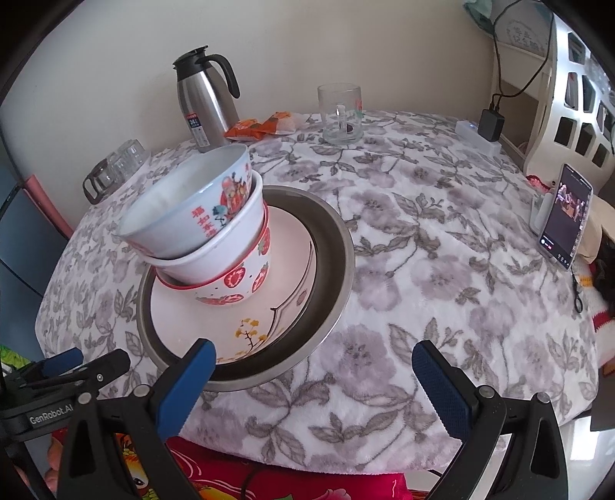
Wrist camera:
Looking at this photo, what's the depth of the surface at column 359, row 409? 0.182 m.
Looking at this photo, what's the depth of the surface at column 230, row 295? 0.183 m.
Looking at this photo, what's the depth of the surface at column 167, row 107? 0.502 m.
